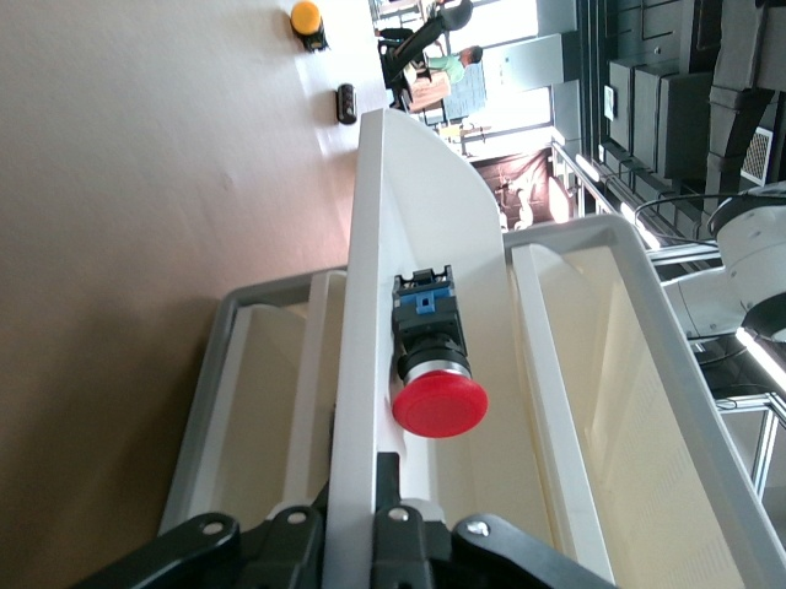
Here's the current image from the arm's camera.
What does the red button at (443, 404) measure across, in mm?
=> About 37 mm
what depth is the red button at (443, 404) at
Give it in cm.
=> About 19.9 cm
